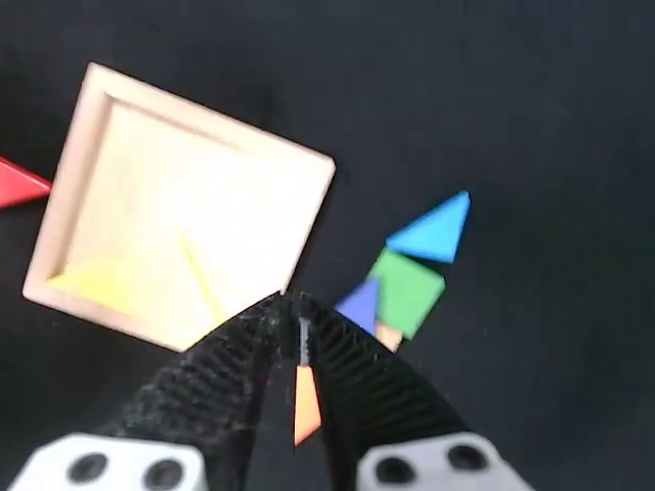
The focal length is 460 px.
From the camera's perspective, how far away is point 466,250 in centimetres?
25.1

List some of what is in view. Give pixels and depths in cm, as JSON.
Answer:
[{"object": "blue triangle", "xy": [435, 230], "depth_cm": 24.0}]

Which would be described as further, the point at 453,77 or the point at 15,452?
the point at 15,452

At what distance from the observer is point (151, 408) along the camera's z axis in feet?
0.288

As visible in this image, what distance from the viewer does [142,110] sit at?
0.746 feet

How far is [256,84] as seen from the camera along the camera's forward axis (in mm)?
231

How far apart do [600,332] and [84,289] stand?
28.4 cm

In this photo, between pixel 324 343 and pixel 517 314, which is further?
pixel 517 314

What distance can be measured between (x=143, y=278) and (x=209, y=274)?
3.4 centimetres

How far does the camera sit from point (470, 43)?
0.752ft

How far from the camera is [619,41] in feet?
0.758

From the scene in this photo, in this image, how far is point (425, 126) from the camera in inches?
9.31

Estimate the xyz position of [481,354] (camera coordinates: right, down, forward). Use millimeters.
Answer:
(90, 66, 264)

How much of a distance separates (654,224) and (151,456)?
275 millimetres

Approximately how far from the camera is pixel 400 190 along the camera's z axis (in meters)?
0.243

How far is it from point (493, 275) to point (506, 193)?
4.5 centimetres

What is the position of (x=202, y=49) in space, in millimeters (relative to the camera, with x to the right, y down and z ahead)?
(-58, -92, 228)

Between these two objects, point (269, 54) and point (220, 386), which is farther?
point (269, 54)
